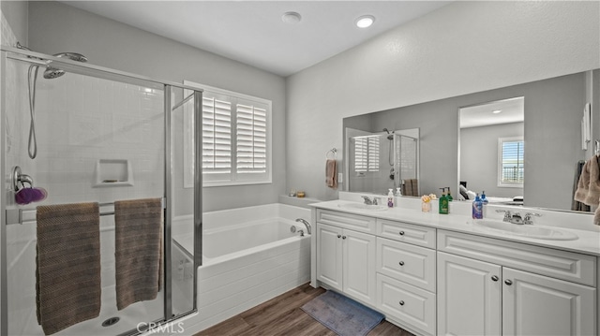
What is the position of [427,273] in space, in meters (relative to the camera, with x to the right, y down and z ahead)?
(0.89, 0.75, 1.70)

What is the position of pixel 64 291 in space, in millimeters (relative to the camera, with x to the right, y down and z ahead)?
(-1306, 686, 1338)

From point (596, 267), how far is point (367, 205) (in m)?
1.52

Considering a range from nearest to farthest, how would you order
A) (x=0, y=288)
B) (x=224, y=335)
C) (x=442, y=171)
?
(x=0, y=288)
(x=224, y=335)
(x=442, y=171)

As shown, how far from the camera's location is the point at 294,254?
2.51 m

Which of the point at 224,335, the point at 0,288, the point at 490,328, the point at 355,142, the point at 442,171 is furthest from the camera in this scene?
the point at 355,142

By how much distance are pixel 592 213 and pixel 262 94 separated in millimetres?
3364

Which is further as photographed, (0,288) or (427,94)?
(427,94)

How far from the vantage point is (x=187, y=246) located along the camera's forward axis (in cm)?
187

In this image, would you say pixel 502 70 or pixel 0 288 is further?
pixel 502 70

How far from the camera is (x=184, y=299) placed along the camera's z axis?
1842 millimetres

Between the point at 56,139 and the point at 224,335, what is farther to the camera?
the point at 224,335

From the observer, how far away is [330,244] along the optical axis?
236cm

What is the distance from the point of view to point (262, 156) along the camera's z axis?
3488mm

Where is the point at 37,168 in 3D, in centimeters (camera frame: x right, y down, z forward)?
(-157, 1, 145)

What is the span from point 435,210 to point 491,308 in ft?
2.83

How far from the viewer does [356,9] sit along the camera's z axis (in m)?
2.17

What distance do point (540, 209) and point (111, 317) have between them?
300 cm

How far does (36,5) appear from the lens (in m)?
1.97

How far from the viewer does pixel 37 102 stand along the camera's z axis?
1.50 meters

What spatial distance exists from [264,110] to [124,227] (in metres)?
2.42

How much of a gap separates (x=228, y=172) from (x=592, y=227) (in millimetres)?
3208

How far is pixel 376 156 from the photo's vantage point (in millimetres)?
2629
